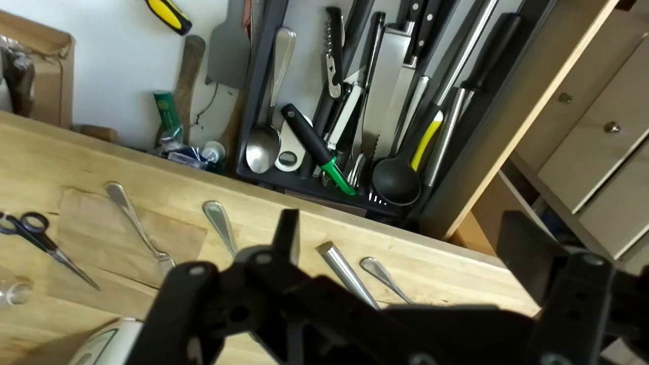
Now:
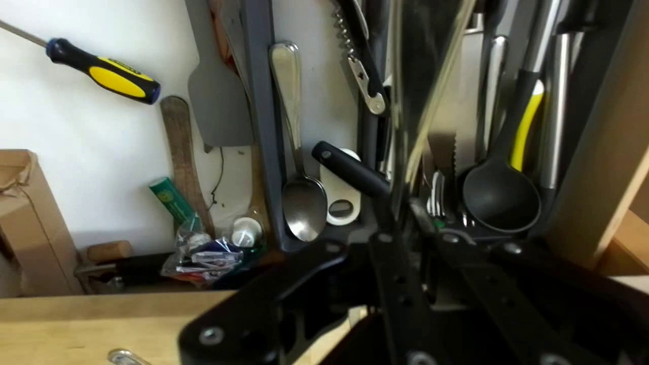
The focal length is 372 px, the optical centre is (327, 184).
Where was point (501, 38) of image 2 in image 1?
[426, 78]
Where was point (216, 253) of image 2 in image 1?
[188, 157]
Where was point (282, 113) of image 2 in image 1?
[270, 75]
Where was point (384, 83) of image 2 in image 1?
[345, 80]
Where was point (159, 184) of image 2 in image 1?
[161, 94]
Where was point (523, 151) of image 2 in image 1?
[420, 157]
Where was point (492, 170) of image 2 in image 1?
[396, 164]
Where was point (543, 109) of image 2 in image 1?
[439, 133]
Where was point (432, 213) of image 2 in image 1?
[350, 182]
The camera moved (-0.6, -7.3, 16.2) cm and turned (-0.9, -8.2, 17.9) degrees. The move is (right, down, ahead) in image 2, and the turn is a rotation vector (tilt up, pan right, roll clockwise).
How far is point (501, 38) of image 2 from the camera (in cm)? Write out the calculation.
Match in image 1: (426, 78)
Lens distortion: small
Corrected for the turn = (426, 78) rotated by (0.9, 8.2, -17.9) degrees = (444, 32)
Shift in x = 444 - 501 = -57 px
Pixels from centre = 444 - 327 = 117 px
Depth = (focal length * move right - pixels from centre * move ahead) / shift = (372 * (-0.6) - 117 * 16.2) / (-57) = (-223.2 - 1895.4) / (-57) = -2118.6 / (-57) = 37.2 cm
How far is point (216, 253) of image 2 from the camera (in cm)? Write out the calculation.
Match in image 1: (188, 157)
Lens distortion: small
Corrected for the turn = (188, 157) rotated by (0.9, 8.2, -17.9) degrees = (243, 187)
Shift in y = 187 - 253 = -66 px
Pixels from centre = 187 - 184 = 3 px
Depth = (focal length * move down - pixels from centre * move ahead) / shift = (372 * (-7.3) - 3 * 16.2) / (-66) = (-2715.6 - 48.6) / (-66) = -2764.2 / (-66) = 41.9 cm
